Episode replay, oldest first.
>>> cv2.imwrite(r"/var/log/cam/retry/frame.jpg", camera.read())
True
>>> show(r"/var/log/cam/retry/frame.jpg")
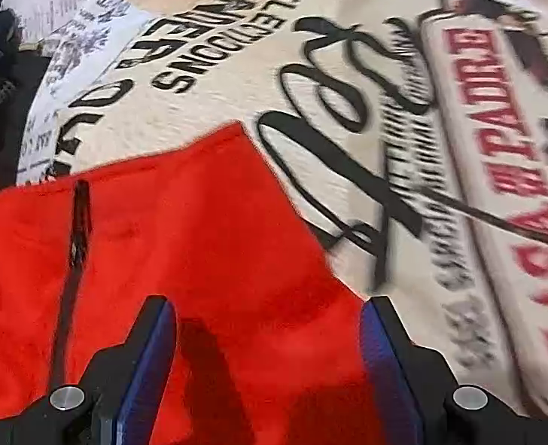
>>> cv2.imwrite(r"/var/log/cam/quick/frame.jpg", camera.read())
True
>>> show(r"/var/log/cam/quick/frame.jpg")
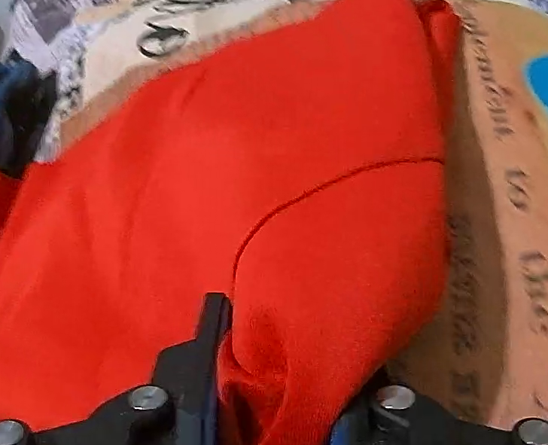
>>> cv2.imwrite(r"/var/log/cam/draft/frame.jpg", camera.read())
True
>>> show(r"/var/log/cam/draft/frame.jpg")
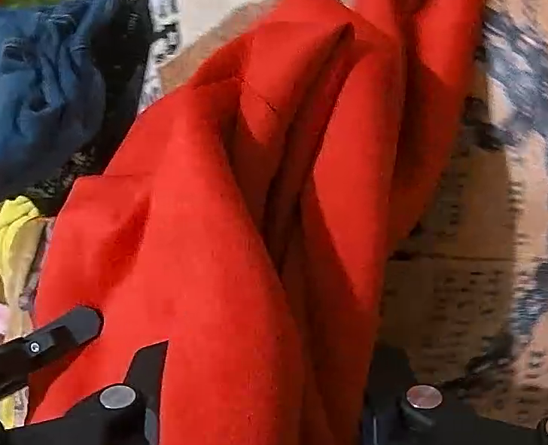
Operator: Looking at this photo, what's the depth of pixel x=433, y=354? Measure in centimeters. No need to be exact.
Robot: 13 cm
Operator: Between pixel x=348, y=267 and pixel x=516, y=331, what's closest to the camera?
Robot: pixel x=348, y=267
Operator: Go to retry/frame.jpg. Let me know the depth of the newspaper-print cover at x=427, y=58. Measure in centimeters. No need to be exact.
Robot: 28 cm
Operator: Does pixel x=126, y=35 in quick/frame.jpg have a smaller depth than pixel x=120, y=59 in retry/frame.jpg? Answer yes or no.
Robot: no
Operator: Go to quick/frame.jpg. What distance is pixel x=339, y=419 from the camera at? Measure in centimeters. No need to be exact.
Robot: 8 cm
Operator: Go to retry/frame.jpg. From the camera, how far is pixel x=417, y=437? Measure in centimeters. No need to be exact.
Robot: 7 cm
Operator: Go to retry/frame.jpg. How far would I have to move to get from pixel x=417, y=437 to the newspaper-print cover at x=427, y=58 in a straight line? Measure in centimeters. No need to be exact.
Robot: 26 cm
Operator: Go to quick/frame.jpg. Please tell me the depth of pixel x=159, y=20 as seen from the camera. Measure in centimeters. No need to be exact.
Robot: 39 cm
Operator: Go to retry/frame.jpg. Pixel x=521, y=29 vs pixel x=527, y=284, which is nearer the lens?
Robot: pixel x=527, y=284
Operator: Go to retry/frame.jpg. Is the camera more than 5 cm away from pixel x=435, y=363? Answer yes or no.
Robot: yes
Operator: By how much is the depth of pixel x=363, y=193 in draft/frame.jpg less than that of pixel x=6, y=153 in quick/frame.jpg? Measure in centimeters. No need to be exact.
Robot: 34 cm
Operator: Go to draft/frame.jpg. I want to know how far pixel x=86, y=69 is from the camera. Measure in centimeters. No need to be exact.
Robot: 39 cm
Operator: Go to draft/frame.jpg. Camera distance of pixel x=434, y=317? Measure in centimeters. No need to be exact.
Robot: 14 cm
